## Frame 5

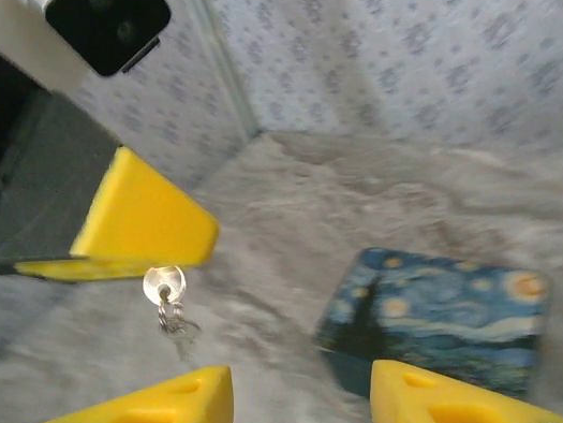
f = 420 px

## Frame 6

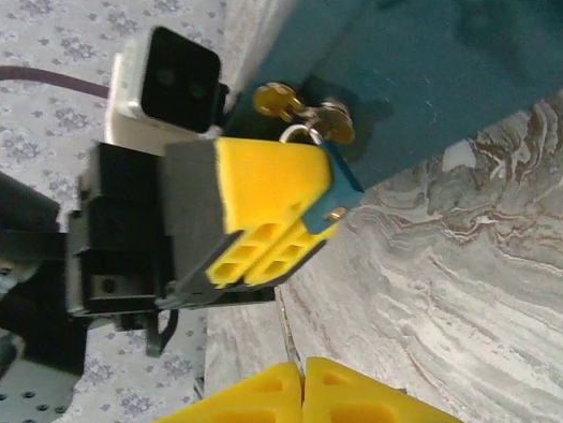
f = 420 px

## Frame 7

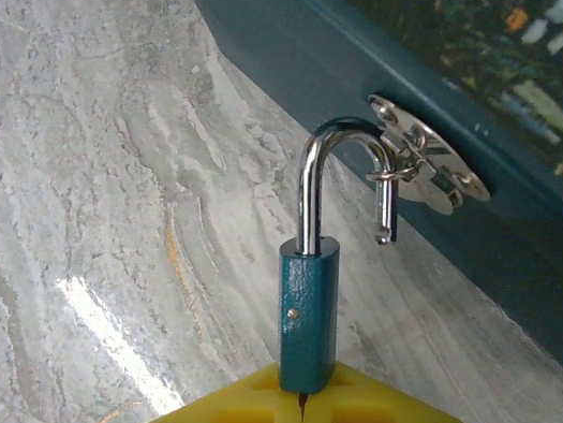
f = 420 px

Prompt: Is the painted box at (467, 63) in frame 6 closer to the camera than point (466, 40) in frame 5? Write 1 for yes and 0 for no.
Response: 1

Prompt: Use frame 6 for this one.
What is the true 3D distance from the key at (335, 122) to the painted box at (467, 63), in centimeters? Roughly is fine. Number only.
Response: 5

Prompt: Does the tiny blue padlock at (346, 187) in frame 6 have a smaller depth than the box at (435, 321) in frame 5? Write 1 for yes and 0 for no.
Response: 1

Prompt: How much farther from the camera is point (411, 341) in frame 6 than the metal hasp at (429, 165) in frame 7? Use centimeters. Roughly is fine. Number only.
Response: 15

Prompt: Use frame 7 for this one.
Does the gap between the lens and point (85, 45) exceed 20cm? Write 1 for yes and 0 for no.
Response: 0

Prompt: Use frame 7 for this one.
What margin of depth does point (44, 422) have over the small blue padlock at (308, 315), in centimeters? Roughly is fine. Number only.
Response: 5

